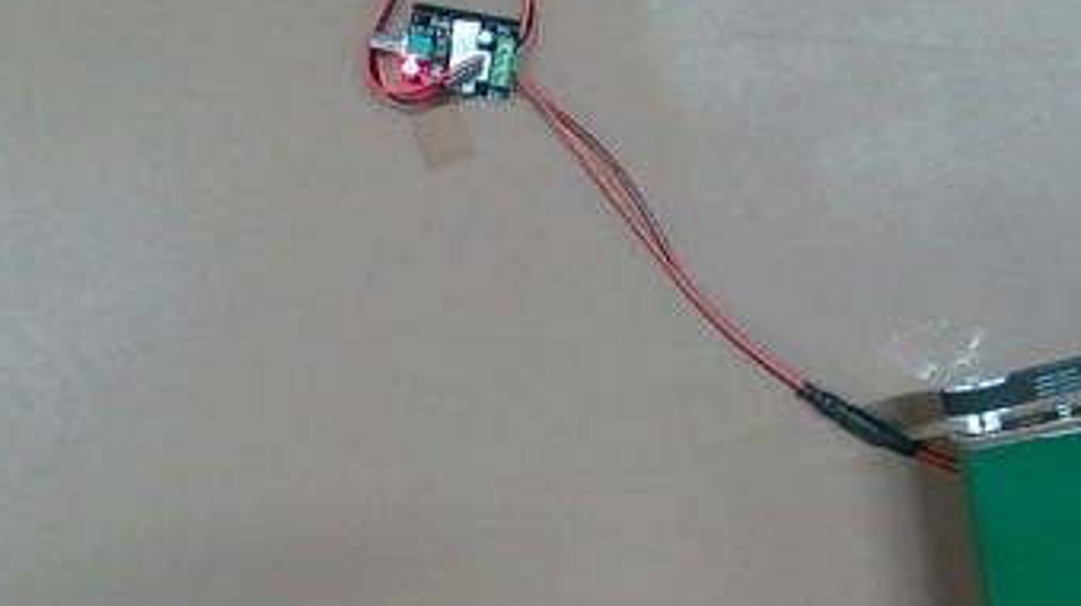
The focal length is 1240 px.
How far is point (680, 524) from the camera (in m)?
0.581
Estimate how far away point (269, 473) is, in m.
0.588
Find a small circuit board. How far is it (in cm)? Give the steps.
Pixel: (463, 46)
Opposite edges: (407, 42), (514, 62)
Apparent span = sqrt((514 - 407)^2 + (62 - 42)^2) = 109 px
Actual span ≈ 4.8 cm
Distance from the camera = focal length * actual span / apparent span = 1240 * 4.8 / 109 = 54.6 cm
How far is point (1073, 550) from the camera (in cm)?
50.4
